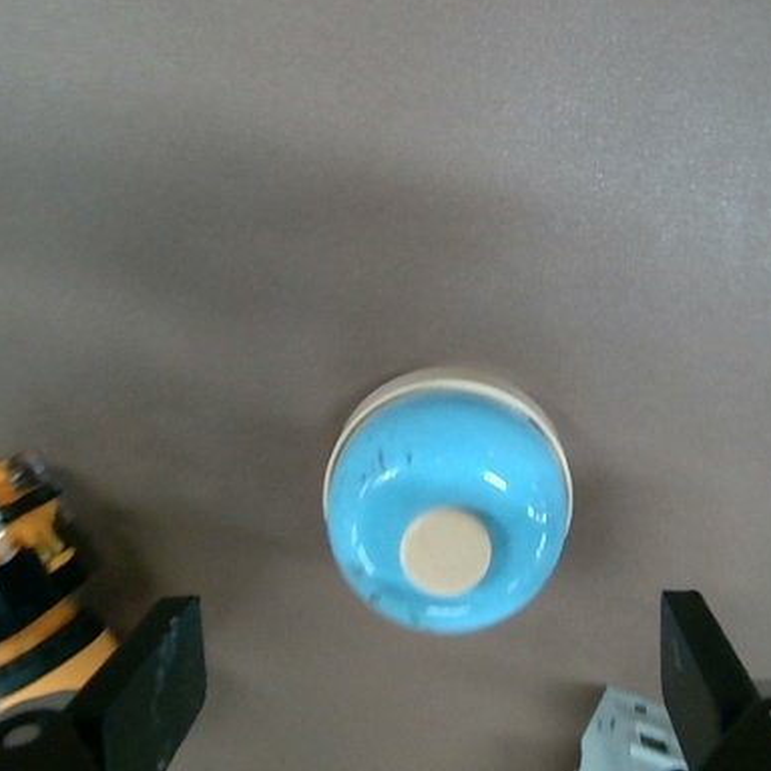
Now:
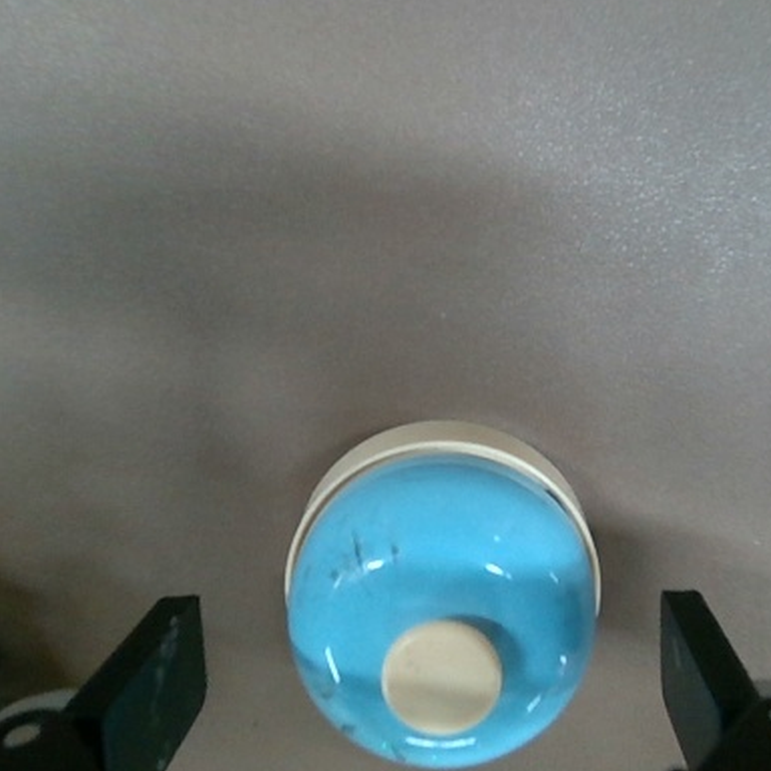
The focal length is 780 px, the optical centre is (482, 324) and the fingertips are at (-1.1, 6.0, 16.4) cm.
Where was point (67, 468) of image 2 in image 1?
[143, 410]
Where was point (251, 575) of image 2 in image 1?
[296, 493]
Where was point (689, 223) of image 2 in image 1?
[641, 207]
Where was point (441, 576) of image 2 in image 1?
[446, 477]
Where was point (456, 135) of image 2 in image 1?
[454, 140]
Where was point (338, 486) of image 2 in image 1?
[364, 417]
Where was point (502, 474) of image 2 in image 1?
[494, 405]
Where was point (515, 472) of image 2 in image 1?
[503, 404]
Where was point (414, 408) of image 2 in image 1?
[424, 357]
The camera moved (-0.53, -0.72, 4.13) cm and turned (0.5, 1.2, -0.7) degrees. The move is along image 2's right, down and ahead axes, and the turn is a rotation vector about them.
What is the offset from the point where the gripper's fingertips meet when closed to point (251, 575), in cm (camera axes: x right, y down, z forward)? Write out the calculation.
Match in image 1: (296, 493)
Lens distortion: small
With the camera's turn undone = (296, 493) rotated by (-0.5, -1.2, 0.7) degrees = (276, 499)
Shift in y = 499 - 575 = -76 px
Pixels from centre = 499 - 324 = 175 px
Depth = (focal length * move down - pixels from centre * move ahead) / shift = (780 * (-0.72) - 175 * 4.13) / (-76) = (-561.6 - 722.75) / (-76) = -1284.35 / (-76) = 16.9 cm
Right of the camera = (x - centre x) * depth / focal length = (251 - 482) * 16.9 / 780 = -5.0 cm
Down from the camera = (y - centre y) * depth / focal length = (575 - 324) * 16.9 / 780 = 5.4 cm
Offset = (right, down, depth) - fingertips = (-5.0, 5.4, 16.9) - (-1.1, 6.0, 16.4) = (-3.9, -0.6, 0.5) cm
If I closed now, would that point be between the fingertips? maybe
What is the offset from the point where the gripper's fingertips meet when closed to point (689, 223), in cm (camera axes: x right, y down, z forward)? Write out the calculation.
Match in image 1: (641, 207)
Lens distortion: small
With the camera's turn undone = (641, 207) rotated by (-0.5, -1.2, 0.7) degrees = (625, 216)
Shift in x = 625 - 689 = -64 px
Pixels from centre = 625 - 482 = 143 px
Depth = (focal length * move right - pixels from centre * move ahead) / shift = (780 * (-0.53) - 143 * 4.13) / (-64) = (-413.4 - 590.59) / (-64) = -1003.99 / (-64) = 15.7 cm
Right of the camera = (x - centre x) * depth / focal length = (689 - 482) * 15.7 / 780 = 4.2 cm
Down from the camera = (y - centre y) * depth / focal length = (223 - 324) * 15.7 / 780 = -2.0 cm
Offset = (right, down, depth) - fingertips = (4.2, -2.0, 15.7) - (-1.1, 6.0, 16.4) = (5.3, -8.0, -0.7) cm
If I closed now, would that point be between the fingertips? no
